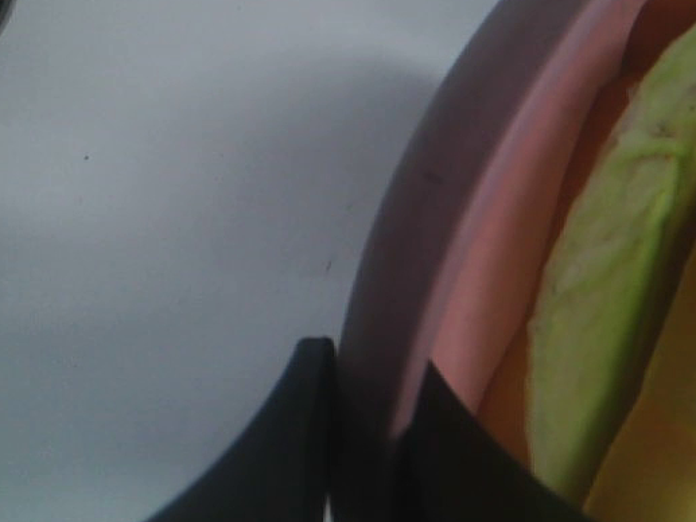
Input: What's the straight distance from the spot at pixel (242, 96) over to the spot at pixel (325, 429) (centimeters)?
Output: 18.6
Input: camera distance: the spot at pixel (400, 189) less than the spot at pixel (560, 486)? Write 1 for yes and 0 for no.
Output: 1
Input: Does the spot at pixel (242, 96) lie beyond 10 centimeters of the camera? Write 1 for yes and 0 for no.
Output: 1
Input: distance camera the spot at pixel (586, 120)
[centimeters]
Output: 12.4
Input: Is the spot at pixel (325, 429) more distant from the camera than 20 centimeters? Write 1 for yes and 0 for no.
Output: 0
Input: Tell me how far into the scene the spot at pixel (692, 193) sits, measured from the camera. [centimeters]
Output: 12.0
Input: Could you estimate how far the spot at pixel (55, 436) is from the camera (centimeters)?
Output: 25.1
